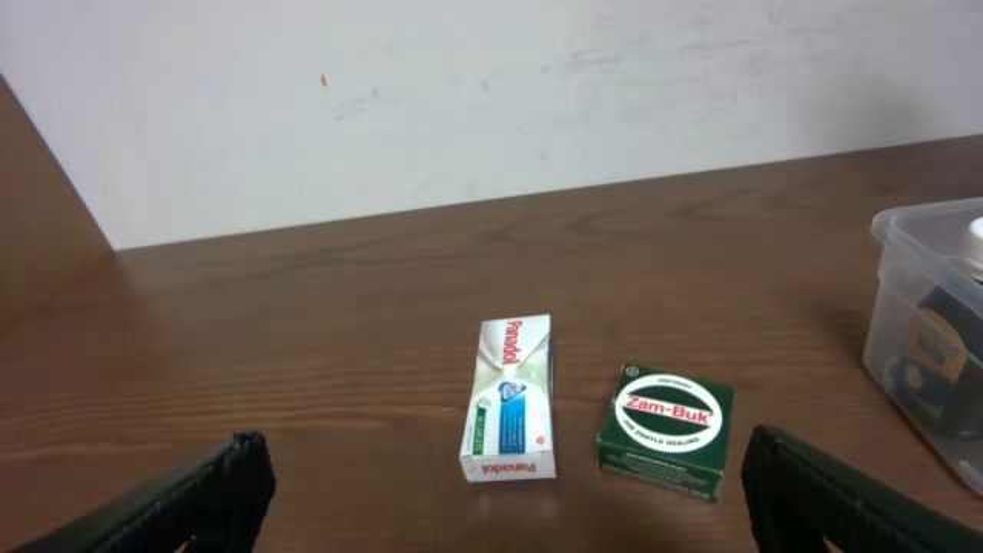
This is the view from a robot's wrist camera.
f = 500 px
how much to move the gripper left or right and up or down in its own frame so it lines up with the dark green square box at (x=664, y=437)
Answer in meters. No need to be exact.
0.09 meters to the right and 0.12 meters down.
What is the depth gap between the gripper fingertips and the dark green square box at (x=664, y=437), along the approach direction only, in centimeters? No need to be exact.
13 centimeters.
